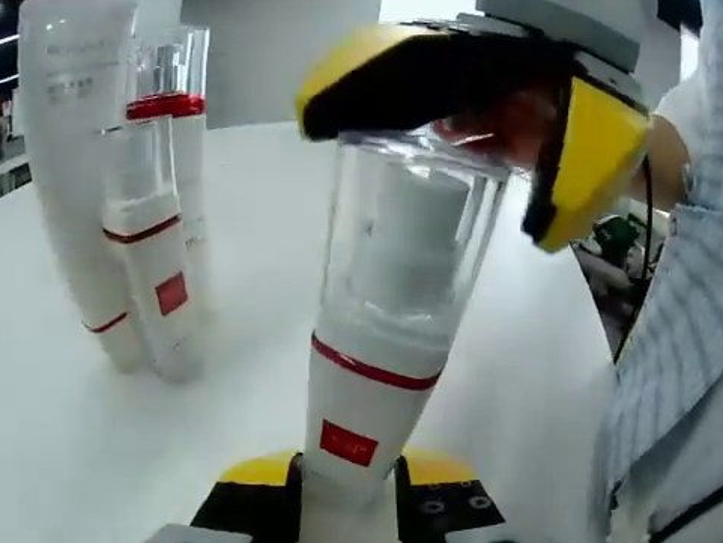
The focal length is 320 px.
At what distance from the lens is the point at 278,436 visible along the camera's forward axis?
4.73 inches

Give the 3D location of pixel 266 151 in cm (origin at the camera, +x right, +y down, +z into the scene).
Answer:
(-19.9, -26.5, 63.4)

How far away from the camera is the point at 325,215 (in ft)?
1.119

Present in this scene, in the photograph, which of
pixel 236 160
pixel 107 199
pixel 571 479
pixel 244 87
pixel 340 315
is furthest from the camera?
pixel 244 87

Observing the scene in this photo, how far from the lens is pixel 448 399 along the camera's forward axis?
154mm

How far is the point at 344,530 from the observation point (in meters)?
0.089

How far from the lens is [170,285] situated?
4.41 inches

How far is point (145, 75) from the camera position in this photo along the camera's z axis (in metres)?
0.098

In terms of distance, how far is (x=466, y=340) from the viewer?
7.78 inches

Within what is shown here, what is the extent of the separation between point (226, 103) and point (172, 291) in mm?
3203

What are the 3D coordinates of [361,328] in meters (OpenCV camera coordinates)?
(0.000, 0.011, 0.063)

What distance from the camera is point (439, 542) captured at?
0.046 m

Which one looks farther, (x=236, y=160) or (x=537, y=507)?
(x=236, y=160)

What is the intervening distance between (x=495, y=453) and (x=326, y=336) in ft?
0.392

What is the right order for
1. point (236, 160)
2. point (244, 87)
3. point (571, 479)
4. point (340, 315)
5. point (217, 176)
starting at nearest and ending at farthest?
point (340, 315)
point (571, 479)
point (217, 176)
point (236, 160)
point (244, 87)

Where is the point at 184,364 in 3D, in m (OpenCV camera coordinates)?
(-0.086, 0.044, 0.132)

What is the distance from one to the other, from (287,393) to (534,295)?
0.786 feet

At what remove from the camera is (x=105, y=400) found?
0.360 ft

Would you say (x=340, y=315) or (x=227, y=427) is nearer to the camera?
(x=340, y=315)

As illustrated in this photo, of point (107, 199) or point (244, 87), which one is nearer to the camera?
point (107, 199)

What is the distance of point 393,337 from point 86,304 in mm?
138

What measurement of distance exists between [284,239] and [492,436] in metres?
0.225

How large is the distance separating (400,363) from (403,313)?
11 mm
